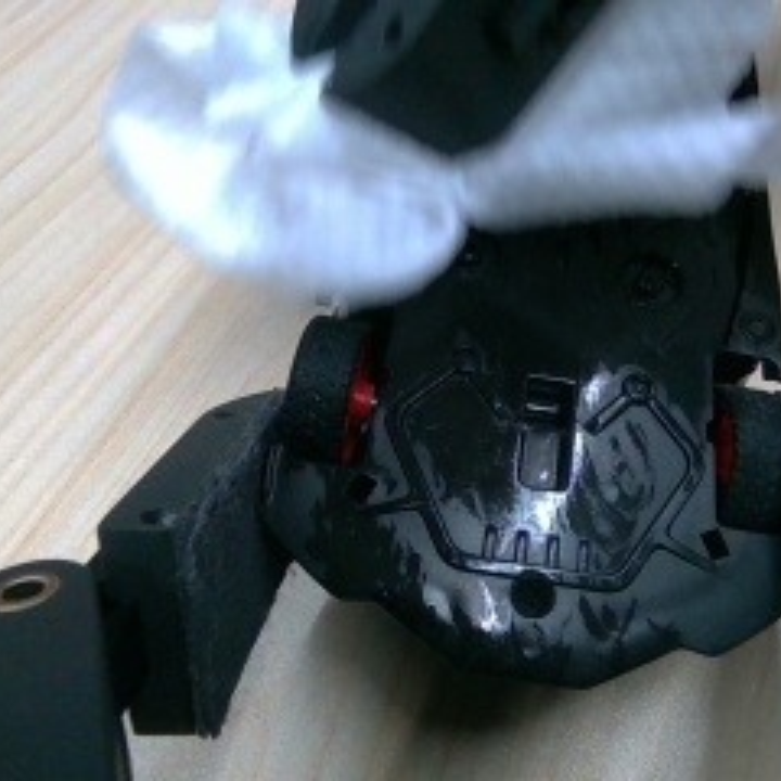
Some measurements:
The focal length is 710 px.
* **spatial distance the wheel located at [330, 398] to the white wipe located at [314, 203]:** 2.5 cm
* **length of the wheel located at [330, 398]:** 1.7 cm
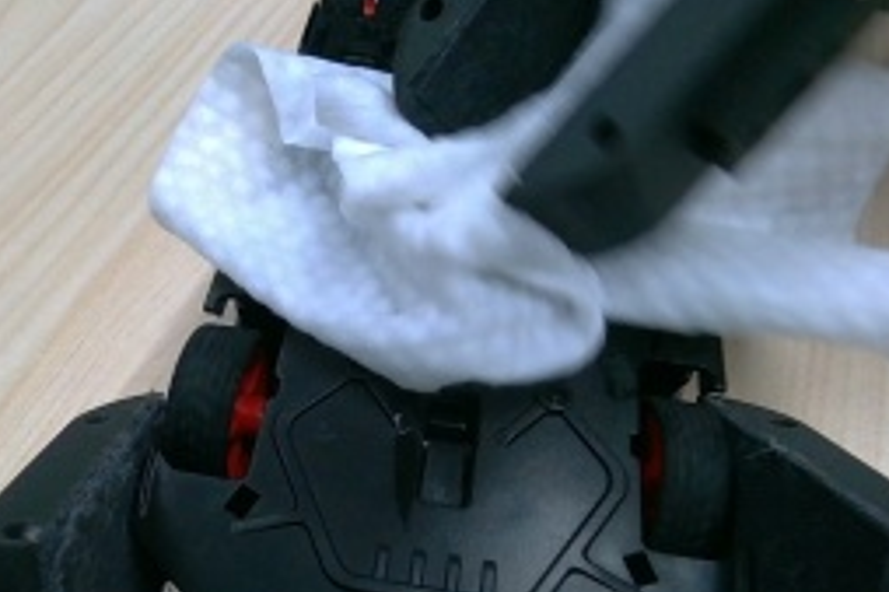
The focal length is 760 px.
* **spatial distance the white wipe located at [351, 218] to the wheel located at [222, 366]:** 2.2 cm
